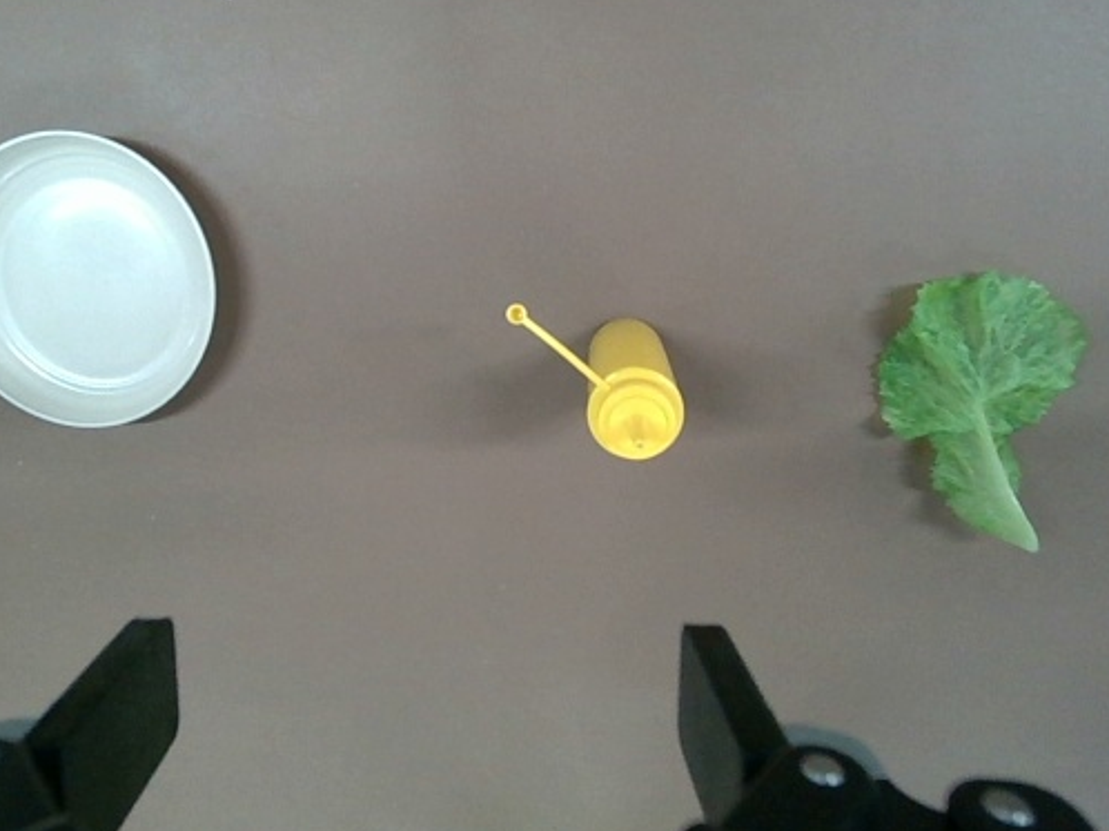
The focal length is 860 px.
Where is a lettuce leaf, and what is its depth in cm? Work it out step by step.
Pixel: (989, 348)
Opposite edges: (946, 500), (1001, 275)
Span in the image = √((1001 - 946)² + (500 - 275)²) = 232 px
True span ≈ 14.3 cm
Depth = focal length · true span / span in the image = 860 · 14.3 / 232 = 53.0 cm
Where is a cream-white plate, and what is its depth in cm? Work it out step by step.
Pixel: (74, 277)
Opposite edges: (75, 132), (75, 424)
Span in the image = 424 - 132 = 292 px
True span ≈ 19.8 cm
Depth = focal length · true span / span in the image = 860 · 19.8 / 292 = 58.3 cm
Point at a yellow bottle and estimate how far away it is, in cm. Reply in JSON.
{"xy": [633, 404], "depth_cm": 41.6}
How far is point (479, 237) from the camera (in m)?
0.56
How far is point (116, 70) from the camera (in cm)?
56.2
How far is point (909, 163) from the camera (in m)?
0.52
